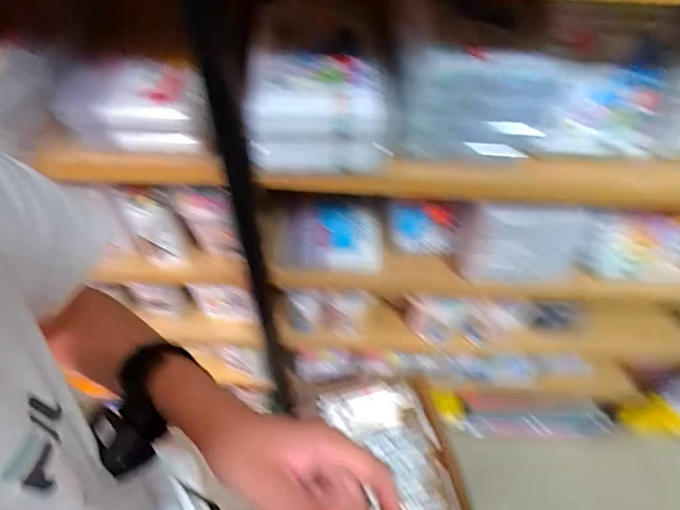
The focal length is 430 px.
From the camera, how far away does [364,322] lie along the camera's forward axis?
842mm

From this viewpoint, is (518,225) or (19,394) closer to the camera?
(19,394)

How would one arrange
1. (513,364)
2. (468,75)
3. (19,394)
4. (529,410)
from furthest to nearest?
(529,410) > (513,364) > (468,75) > (19,394)

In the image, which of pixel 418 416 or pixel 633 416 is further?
pixel 633 416

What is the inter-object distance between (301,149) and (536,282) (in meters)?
0.460

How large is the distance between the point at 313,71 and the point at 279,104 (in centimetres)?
7.1

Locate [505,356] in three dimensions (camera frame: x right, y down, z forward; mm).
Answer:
(356, 217, 919)

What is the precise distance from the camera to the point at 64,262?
293mm

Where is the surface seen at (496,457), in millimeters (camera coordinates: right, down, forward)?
(423, 549, 1159)

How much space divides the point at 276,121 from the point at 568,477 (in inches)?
47.03

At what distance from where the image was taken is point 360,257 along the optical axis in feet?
2.196

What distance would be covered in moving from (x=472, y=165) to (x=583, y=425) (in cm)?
100.6

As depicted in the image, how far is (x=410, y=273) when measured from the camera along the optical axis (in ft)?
2.335

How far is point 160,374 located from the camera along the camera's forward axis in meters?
0.314

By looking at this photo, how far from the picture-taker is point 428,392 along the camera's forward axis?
923mm

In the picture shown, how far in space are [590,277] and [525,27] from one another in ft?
1.379

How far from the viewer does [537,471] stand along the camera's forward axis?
113.3cm

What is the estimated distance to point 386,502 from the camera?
0.867 ft

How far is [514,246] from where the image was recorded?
627 millimetres

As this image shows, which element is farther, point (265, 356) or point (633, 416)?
point (633, 416)

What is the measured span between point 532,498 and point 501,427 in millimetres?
177

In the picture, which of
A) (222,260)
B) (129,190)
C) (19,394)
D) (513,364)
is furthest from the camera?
(513,364)

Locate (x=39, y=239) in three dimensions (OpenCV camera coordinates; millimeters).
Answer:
(-199, -10, 282)
